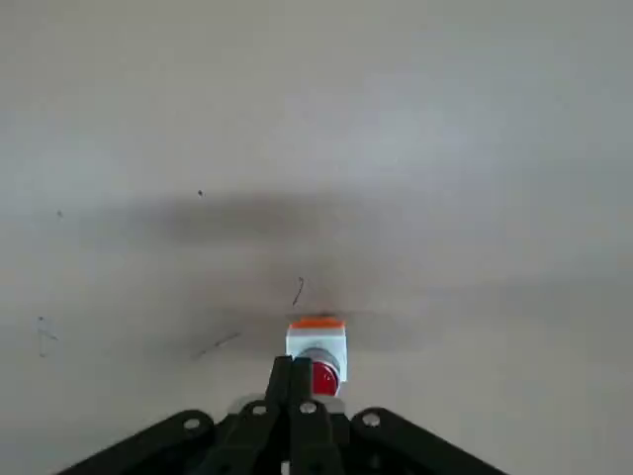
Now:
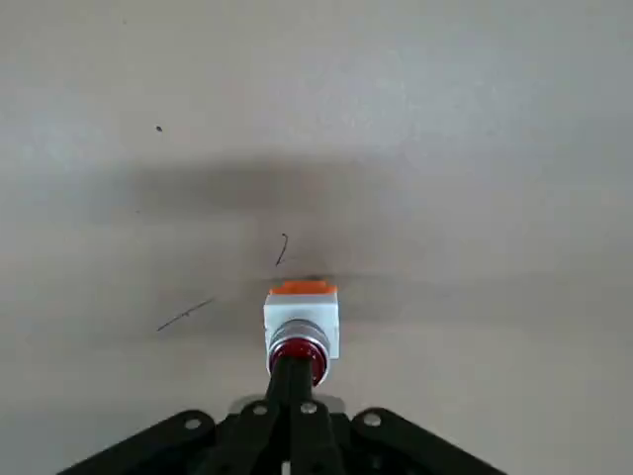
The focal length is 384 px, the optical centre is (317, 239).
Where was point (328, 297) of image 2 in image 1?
[338, 329]
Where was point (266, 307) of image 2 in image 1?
[288, 338]
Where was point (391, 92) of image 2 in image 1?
[388, 164]
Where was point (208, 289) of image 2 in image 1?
[235, 323]
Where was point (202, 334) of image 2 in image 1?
[229, 363]
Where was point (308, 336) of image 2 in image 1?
[323, 361]
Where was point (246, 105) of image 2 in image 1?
[272, 174]
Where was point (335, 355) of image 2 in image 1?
[344, 378]
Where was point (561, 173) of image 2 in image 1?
[527, 229]
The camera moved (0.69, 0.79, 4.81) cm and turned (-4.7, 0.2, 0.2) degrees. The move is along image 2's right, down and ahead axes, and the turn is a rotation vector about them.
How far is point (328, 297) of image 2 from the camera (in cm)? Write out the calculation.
In image 1: (338, 329)
Lens distortion: small
Corrected for the turn = (338, 329) rotated by (4.7, -0.2, -0.2) degrees = (337, 296)
Disparity in x = 337 - 328 = 9 px, too small to triangulate
Depth ≈ 19.4 cm
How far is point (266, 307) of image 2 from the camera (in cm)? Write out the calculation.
In image 1: (288, 338)
Lens distortion: small
Corrected for the turn = (288, 338) rotated by (4.7, -0.2, -0.2) degrees = (287, 305)
Disparity in x = 287 - 266 = 21 px
Pixels from centre = 287 - 317 = -30 px
Depth = (focal length · move right - pixels from centre · move ahead) / disparity = (384 · 0.69 - (-30) · 4.81) / 21 = (264.96 - (-144.3)) / 21 = 409.26 / 21 = 19.5 cm
